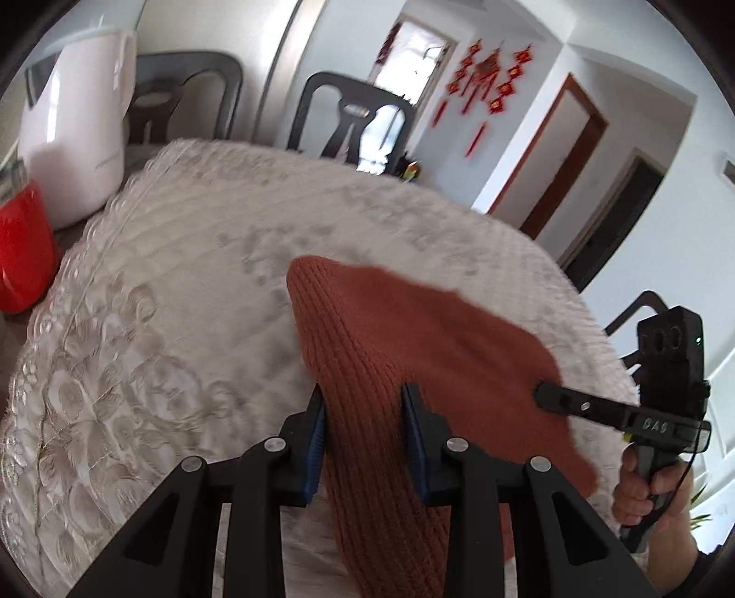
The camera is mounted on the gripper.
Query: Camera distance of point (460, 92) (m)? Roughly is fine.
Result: 2.01 m
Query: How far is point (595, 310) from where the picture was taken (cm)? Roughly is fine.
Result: 108 cm
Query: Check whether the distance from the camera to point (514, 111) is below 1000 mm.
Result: Nope
